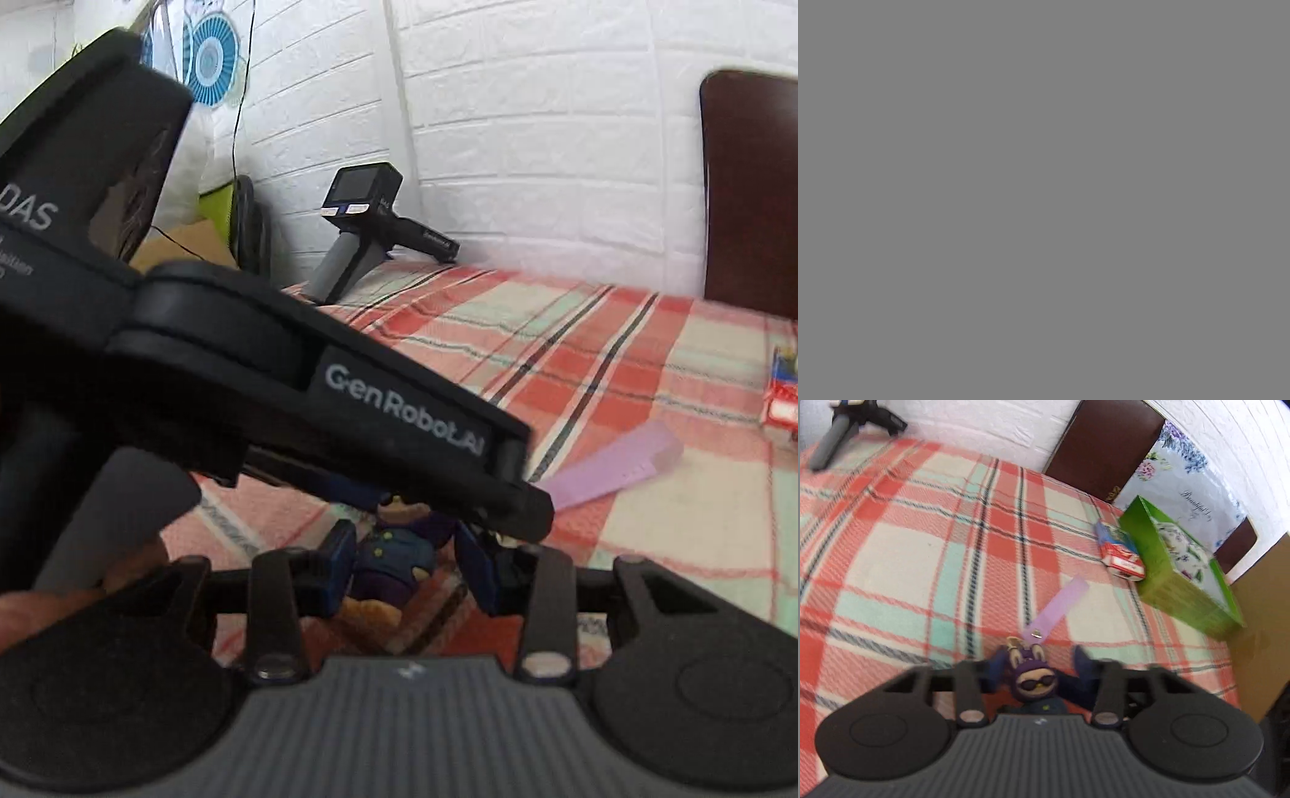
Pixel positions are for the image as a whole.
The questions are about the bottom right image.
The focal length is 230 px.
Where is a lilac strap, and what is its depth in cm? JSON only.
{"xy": [1058, 608], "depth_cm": 21.5}
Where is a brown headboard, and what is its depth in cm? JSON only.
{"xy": [1106, 446], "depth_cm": 36.8}
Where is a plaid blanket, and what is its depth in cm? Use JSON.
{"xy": [908, 553], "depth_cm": 17.4}
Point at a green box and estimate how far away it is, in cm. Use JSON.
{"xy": [1168, 572], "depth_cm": 24.9}
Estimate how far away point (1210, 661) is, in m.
0.296
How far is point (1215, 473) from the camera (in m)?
0.389
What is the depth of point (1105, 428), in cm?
33.8
